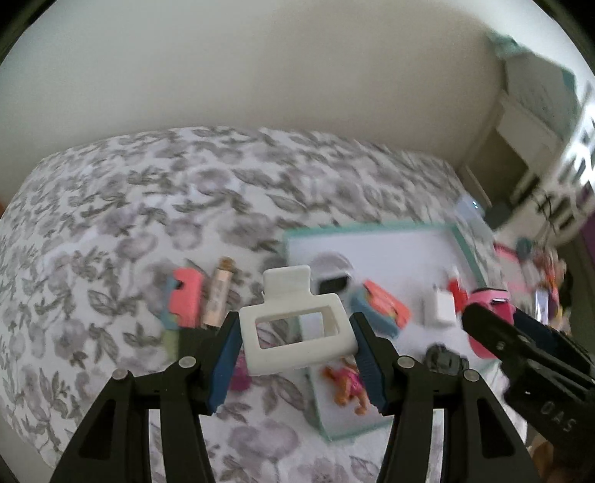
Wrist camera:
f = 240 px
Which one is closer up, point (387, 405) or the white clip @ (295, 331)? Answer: Point (387, 405).
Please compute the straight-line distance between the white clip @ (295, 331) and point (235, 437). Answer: Roughly 133 millimeters.
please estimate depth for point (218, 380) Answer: Roughly 70 millimeters.
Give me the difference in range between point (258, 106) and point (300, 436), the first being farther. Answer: Roughly 286 millimeters.
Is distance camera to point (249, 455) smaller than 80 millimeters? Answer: No.
